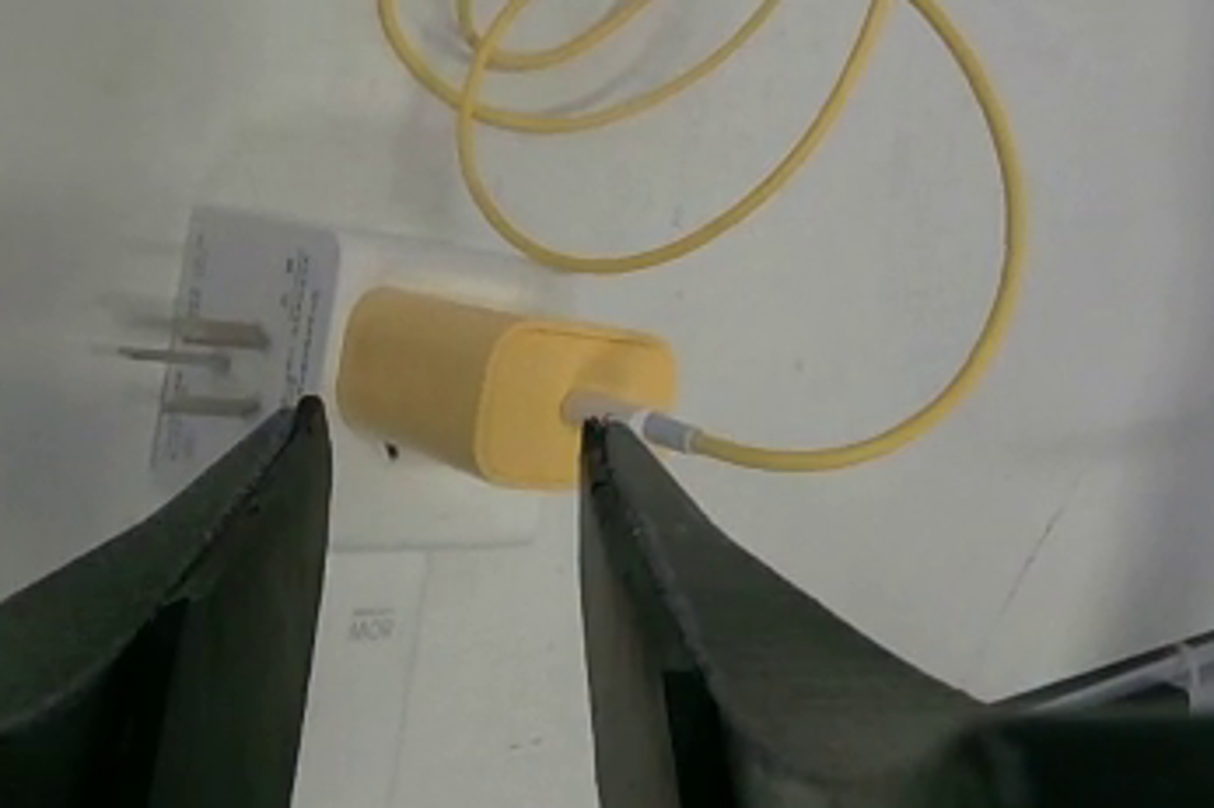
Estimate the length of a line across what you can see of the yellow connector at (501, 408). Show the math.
True span: about 2.6 cm
Endpoints: (489, 479), (518, 317)
Span in the image = sqrt((518 - 489)^2 + (479 - 317)^2) = 165 px
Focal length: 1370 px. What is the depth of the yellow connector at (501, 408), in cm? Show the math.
Distance from the camera = focal length * true span / span in the image = 1370 * 2.6 / 165 = 21.6 cm
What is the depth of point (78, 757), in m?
0.07
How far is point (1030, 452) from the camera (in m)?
0.52
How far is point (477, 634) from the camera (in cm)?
35.7
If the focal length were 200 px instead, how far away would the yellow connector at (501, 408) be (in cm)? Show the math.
Distance from the camera = focal length * true span / span in the image = 200 * 2.6 / 165 = 3.2 cm
